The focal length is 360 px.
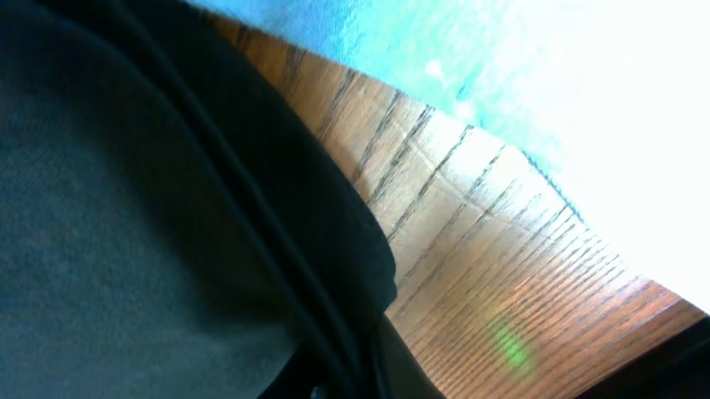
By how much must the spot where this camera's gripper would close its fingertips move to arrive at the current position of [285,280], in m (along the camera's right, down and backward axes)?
(-0.018, -0.013, -0.002)

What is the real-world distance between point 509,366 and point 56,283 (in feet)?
0.528

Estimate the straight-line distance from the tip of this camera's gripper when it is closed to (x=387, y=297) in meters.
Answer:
0.023

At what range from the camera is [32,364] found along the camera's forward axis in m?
0.115

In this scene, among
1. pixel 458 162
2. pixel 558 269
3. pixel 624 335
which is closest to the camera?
pixel 458 162

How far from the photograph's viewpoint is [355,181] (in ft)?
0.297

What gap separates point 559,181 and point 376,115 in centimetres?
5.4

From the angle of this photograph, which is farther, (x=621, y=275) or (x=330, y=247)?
(x=621, y=275)

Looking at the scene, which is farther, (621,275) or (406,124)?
(621,275)

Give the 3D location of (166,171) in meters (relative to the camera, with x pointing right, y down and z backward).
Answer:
(-0.042, -0.006, -0.082)

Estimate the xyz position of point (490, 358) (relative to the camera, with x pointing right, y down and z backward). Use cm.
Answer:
(5.6, 6.4, -14.3)

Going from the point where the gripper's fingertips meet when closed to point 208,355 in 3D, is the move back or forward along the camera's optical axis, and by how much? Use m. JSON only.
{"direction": "forward", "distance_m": 0.024}

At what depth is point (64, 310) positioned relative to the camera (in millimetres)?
103

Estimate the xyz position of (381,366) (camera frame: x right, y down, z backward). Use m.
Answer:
(0.005, 0.030, -0.063)

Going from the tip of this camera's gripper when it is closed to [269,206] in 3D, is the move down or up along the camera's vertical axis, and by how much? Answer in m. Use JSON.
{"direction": "up", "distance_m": 0.033}

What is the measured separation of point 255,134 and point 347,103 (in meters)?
0.021

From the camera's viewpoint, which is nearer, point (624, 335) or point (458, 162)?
point (458, 162)

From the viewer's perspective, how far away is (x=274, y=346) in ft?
0.379

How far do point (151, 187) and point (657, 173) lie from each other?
13.0 cm

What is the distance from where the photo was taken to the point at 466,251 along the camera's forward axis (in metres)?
0.108

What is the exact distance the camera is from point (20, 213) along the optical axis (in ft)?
0.278

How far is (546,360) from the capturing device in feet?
0.485

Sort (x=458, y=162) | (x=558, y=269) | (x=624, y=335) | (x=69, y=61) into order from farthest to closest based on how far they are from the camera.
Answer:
(x=624, y=335) → (x=558, y=269) → (x=458, y=162) → (x=69, y=61)

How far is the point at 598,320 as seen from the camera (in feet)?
0.444

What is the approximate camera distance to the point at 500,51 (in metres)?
0.073

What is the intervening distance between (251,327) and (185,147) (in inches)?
2.40
